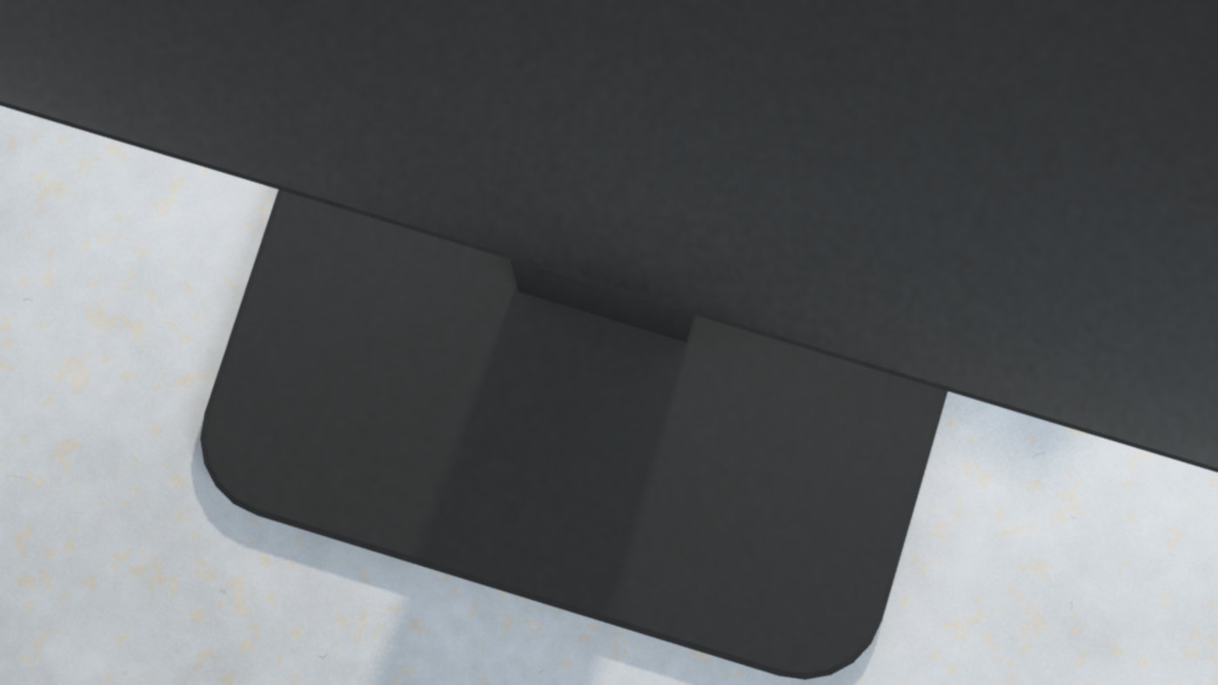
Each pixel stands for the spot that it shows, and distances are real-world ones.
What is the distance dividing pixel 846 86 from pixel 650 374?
1.249 ft

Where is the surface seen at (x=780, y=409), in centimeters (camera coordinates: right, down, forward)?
(5.3, 2.1, 69.3)

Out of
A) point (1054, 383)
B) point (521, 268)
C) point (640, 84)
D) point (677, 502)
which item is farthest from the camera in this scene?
point (677, 502)

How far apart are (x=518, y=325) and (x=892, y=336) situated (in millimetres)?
208

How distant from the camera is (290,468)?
2.265ft

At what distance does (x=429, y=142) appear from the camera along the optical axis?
17.74 inches

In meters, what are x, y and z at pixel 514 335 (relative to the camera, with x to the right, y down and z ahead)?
(-0.029, -0.002, 0.696)

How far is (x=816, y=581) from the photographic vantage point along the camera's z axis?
0.686 m

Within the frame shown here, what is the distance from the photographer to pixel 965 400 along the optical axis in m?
0.703

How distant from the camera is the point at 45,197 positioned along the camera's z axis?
712 mm

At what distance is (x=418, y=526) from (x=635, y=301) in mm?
105

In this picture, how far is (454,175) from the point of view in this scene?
1.565 ft

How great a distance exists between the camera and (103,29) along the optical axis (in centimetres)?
43.7

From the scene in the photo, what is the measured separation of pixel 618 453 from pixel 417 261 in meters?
0.087

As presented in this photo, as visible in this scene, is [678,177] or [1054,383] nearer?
[678,177]

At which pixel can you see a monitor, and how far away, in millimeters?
(696, 191), 418 millimeters

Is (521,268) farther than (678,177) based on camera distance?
Yes

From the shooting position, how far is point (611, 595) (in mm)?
685
